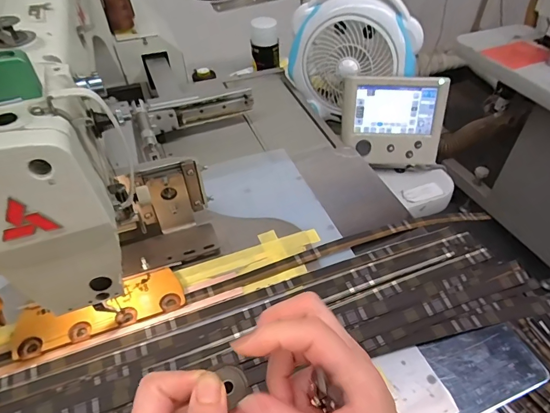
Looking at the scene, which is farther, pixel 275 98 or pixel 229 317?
pixel 275 98

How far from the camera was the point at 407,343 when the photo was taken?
0.413m

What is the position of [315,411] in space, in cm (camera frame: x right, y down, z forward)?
(2.4, 12.4, 22.5)

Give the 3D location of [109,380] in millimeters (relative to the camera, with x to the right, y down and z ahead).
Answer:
(-166, 176, 388)

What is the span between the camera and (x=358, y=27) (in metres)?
0.759

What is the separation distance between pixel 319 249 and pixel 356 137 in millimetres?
359

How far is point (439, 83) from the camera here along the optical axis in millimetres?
746

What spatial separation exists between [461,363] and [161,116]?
1.851 feet

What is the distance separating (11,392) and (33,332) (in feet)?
0.210

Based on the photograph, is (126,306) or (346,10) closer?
(126,306)

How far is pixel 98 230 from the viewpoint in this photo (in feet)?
1.025

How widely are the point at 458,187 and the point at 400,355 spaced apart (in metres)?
1.495

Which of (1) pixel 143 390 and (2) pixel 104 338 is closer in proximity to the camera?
(1) pixel 143 390

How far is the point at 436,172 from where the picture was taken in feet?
2.706

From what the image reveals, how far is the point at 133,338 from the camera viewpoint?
1.421ft

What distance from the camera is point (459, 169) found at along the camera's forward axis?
5.610ft

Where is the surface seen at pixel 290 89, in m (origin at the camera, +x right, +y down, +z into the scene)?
(0.035, -0.247, 0.862)

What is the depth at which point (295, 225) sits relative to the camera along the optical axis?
0.564 m

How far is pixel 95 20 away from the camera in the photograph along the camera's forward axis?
733 mm

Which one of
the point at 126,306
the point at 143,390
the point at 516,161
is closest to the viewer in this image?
the point at 143,390

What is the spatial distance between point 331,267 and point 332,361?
31.1cm

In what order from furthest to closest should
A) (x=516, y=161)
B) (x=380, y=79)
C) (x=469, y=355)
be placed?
(x=516, y=161)
(x=380, y=79)
(x=469, y=355)

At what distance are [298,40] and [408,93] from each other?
0.805 ft
